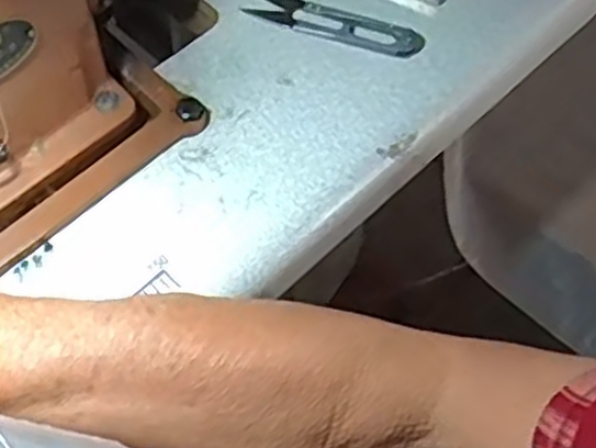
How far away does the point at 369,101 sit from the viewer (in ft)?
1.503

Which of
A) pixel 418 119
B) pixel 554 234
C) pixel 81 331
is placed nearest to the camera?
pixel 81 331

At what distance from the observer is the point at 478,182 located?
686 millimetres

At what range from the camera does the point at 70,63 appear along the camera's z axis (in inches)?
15.34

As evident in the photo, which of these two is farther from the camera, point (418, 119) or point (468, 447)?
point (418, 119)

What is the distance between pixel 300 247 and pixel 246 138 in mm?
67

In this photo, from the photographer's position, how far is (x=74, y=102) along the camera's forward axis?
40.7 cm

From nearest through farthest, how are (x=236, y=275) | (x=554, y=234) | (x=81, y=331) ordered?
(x=81, y=331), (x=236, y=275), (x=554, y=234)

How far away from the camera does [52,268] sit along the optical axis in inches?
15.46

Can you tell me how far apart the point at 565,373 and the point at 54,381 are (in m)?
0.204

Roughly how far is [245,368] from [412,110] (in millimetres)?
186

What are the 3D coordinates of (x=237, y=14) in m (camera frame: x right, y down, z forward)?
(-0.037, -0.127, 0.482)

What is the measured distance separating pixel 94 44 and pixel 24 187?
8.2 cm

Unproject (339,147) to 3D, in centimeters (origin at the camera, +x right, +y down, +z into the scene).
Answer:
(2.1, -4.2, 43.9)

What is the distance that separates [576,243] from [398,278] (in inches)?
16.15

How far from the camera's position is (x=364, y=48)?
18.55 inches

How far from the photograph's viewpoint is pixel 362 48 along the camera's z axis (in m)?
0.471

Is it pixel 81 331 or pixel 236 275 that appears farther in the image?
pixel 236 275

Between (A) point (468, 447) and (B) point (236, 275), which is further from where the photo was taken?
(B) point (236, 275)

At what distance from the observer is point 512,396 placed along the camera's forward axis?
0.335 m

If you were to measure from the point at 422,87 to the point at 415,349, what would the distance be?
0.552 feet

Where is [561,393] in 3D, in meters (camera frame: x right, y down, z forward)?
(0.097, 0.063, 0.325)

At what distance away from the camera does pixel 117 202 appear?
1.346ft
